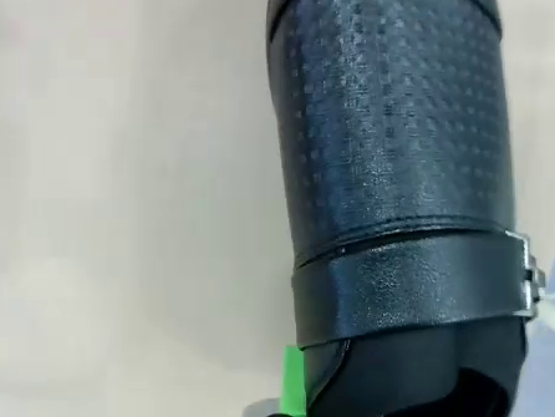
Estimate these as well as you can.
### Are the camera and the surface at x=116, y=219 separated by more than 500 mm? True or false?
false

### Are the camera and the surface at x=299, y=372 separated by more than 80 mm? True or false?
true

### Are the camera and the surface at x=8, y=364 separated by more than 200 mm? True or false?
true

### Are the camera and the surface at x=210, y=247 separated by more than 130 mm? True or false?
true

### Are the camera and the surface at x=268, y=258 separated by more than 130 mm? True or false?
true

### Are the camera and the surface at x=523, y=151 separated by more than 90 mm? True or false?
true

